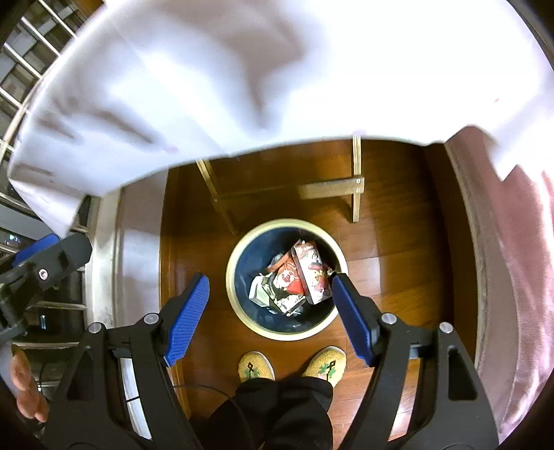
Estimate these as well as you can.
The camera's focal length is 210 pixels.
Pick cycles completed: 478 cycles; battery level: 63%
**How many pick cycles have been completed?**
478 cycles

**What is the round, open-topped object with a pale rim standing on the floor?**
It is a waste bin with some rubbish in it.

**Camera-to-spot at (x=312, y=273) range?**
530 millimeters.

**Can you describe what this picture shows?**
A gripper with black and blue jaws is held above a round bin of crumpled wrappers on a brown wooden floor, with white fabric overhead and someone's slippered feet below.

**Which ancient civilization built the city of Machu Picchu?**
The Inca built Machu Picchu.

